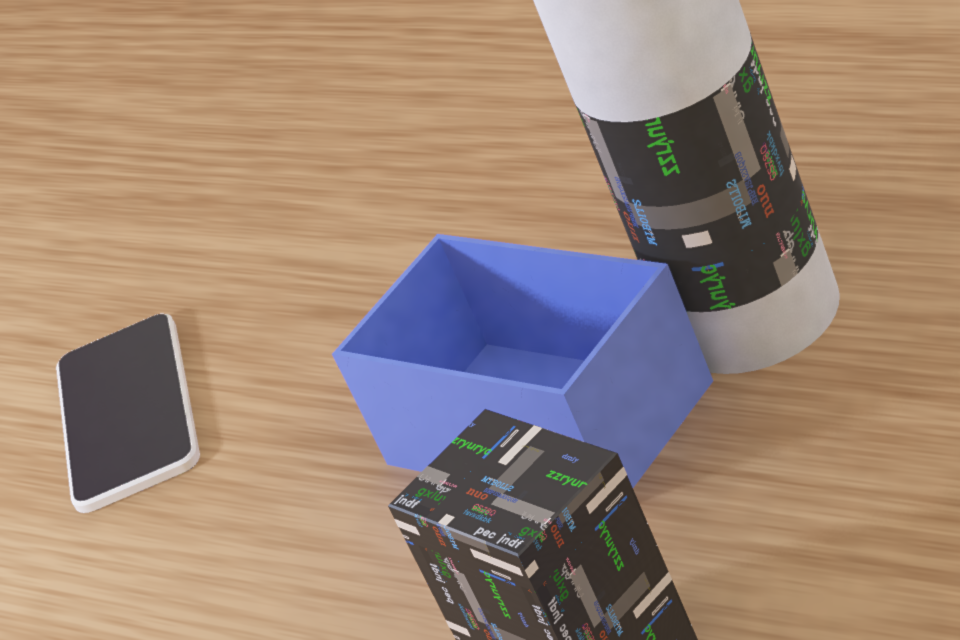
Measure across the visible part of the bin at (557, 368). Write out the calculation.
Actual size ≈ 18.0 cm
Edges: (343, 341), (707, 388)
Size in pixels = √((707 - 343)² + (388 - 341)²) = 367 px
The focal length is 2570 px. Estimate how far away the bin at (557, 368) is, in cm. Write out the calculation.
Depth = focal length · actual size / size in pixels = 2570 · 18.0 / 367 = 126.0 cm
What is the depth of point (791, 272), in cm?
123.0
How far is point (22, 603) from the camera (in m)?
1.316
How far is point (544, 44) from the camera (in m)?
1.571
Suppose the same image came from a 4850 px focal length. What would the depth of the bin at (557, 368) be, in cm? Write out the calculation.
Depth = focal length · actual size / size in pixels = 4850 · 18.0 / 367 = 237.9 cm
